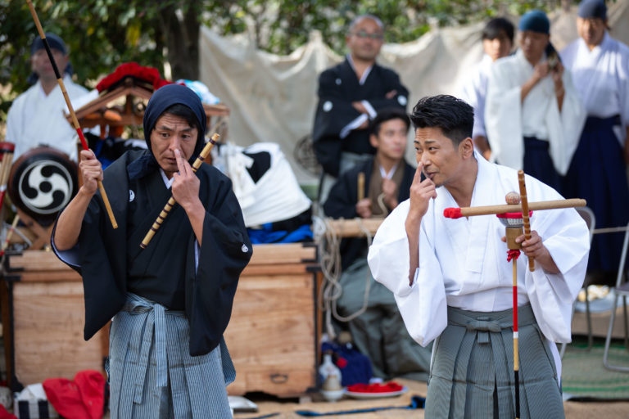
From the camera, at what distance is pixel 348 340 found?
1084 centimetres

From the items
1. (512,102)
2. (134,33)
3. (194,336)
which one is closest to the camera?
(194,336)

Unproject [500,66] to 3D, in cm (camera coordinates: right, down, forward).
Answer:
(150, -115, 1228)

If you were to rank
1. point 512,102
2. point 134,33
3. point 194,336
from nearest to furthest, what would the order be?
point 194,336
point 512,102
point 134,33

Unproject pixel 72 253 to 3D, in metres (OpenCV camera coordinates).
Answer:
(-0.86, 0.15, 5.38)

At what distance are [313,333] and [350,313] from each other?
1.41m

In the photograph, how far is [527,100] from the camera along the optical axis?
12.1 metres

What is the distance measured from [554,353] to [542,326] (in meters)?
0.21

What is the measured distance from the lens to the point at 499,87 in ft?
40.0

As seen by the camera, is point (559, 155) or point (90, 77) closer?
point (559, 155)

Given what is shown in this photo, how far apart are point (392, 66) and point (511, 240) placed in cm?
1084

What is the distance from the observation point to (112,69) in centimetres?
1492

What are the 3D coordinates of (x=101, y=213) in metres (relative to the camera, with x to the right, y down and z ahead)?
(-0.75, 0.01, 5.34)

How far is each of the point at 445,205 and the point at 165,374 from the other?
122 centimetres

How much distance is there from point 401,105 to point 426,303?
741cm

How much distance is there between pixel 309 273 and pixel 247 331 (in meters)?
0.54

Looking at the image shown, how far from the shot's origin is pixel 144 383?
17.6 ft

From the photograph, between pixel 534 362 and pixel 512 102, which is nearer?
pixel 534 362

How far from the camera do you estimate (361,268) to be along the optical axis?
1135 cm

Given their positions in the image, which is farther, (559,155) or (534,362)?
(559,155)

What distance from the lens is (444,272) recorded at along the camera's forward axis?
5602 millimetres

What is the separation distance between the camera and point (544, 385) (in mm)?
5426

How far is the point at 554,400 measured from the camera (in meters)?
5.43
